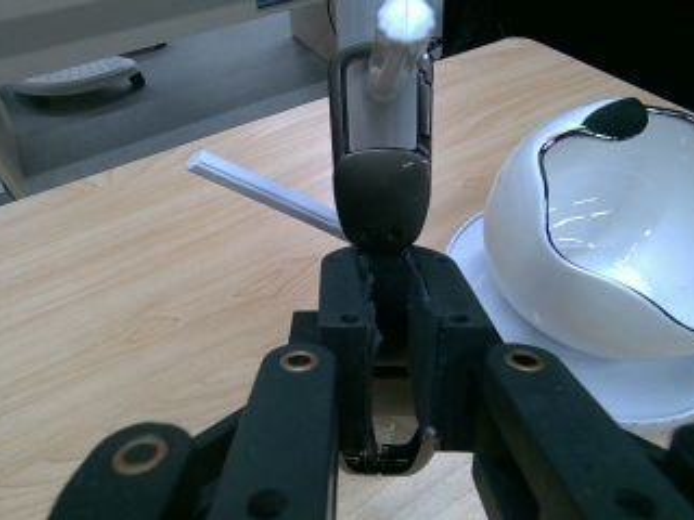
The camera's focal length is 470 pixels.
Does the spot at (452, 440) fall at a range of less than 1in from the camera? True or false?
false
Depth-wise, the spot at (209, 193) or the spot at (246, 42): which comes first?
the spot at (209, 193)
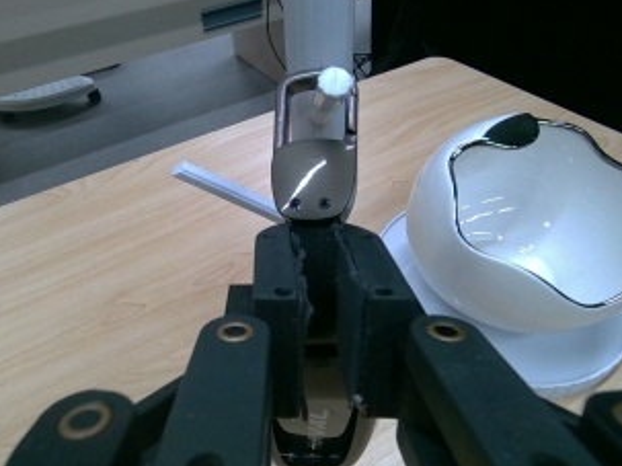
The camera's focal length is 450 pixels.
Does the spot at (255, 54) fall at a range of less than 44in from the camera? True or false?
false
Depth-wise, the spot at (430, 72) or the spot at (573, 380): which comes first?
the spot at (573, 380)
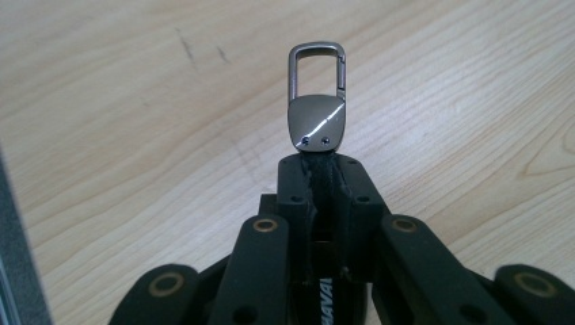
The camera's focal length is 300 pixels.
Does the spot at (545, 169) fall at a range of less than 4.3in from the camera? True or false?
false
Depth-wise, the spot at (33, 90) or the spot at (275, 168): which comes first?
the spot at (275, 168)
